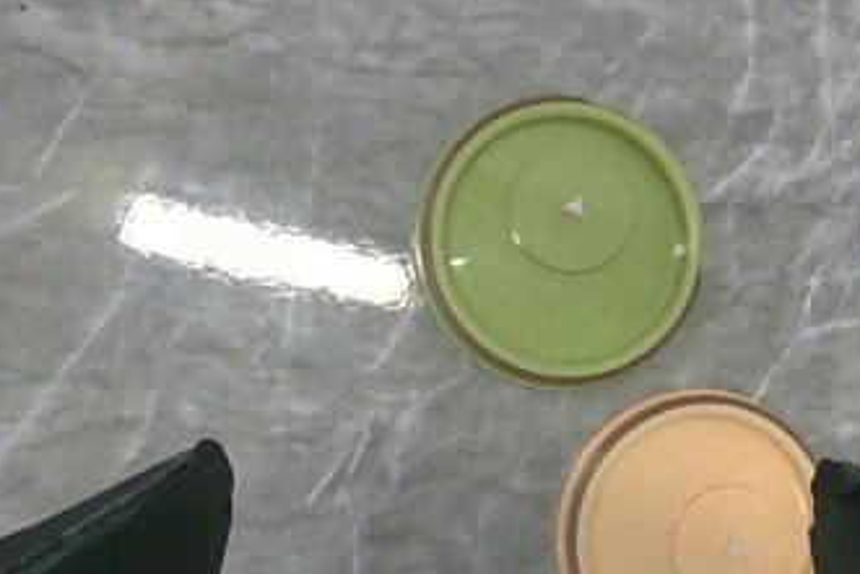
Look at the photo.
Question: Do you know how wide the green lid @ (557,224) is?
Answer: Close to 11.0 centimeters.

Question: Measure how far the green lid @ (557,224) and the tan lid @ (684,502) are from each other.
Answer: approx 12.0 centimeters

Question: Let me know the depth of the green lid @ (557,224).
Answer: Its depth is about 39.0 centimeters.

Question: How far away from the viewer does the tan lid @ (684,502) sit?
Answer: It's about 40.2 centimeters away.

